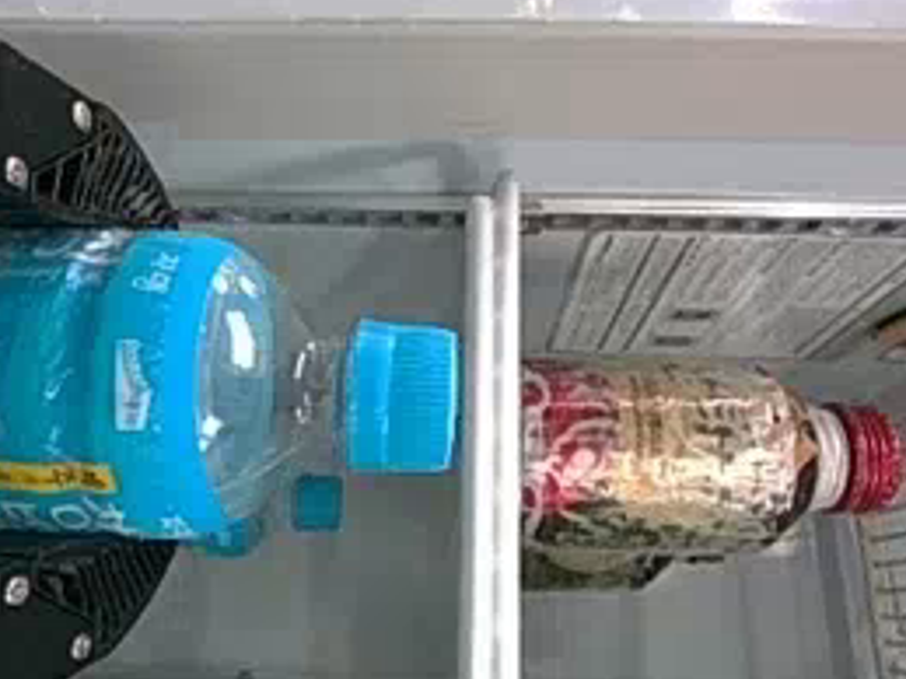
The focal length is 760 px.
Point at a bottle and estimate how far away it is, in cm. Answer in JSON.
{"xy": [687, 456], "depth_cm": 23.1}
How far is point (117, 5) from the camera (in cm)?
20.9
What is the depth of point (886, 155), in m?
0.242
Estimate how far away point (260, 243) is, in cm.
30.8
